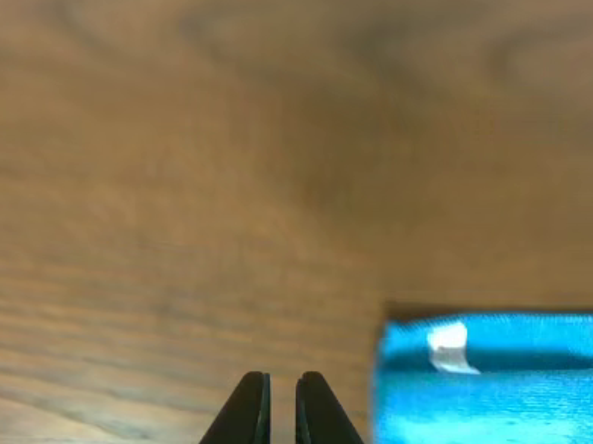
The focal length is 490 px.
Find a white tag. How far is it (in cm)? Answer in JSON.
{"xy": [449, 335], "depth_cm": 29.3}
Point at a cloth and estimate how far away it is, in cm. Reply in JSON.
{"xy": [571, 403], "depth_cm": 28.1}
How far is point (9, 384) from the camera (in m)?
0.269
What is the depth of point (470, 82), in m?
0.322
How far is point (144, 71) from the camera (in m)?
0.304
